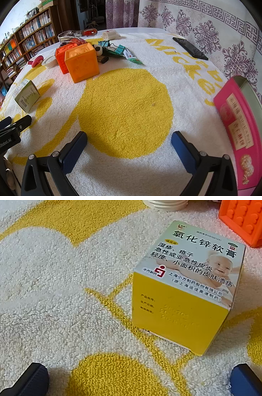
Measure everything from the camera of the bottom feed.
How far is the medicine box at pixel (186, 286) from where the picture was taken? Measure in cm. A rough figure will do. Leave out the unit.
9

length the medicine box at pixel (186, 286) please
Measure in cm. A rough figure will do. Leave out the unit.
6

Is the medicine box at pixel (186, 286)'s width under 9 cm? (yes/no)
yes

